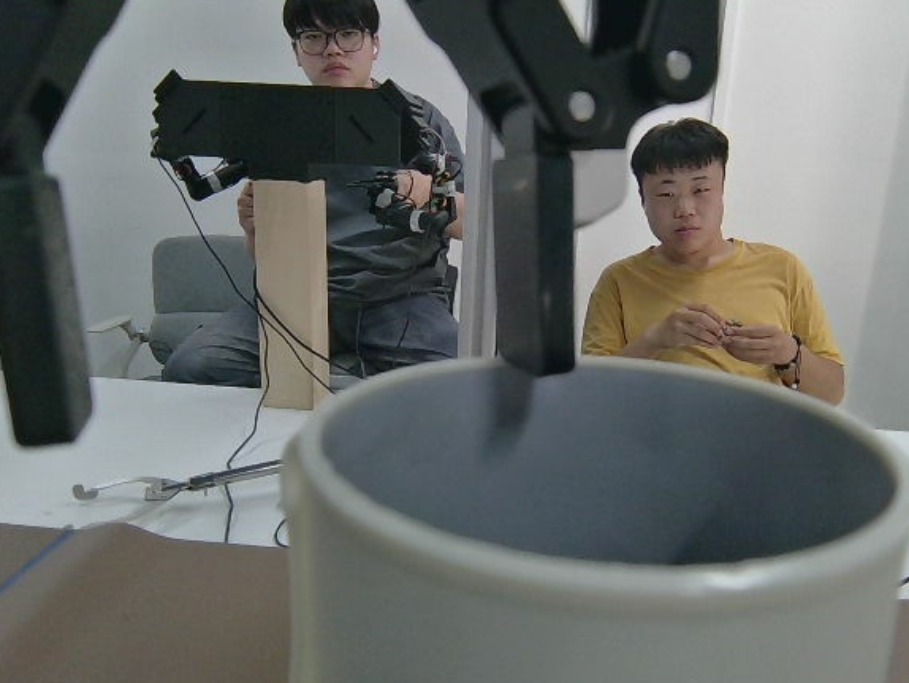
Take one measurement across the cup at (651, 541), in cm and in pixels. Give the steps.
True span ≈ 8.3 cm
Endpoints: (290, 541), (906, 541)
Apparent span = 906 - 290 = 616 px
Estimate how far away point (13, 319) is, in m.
0.107
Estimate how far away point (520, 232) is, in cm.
15.7
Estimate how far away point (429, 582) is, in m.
0.079
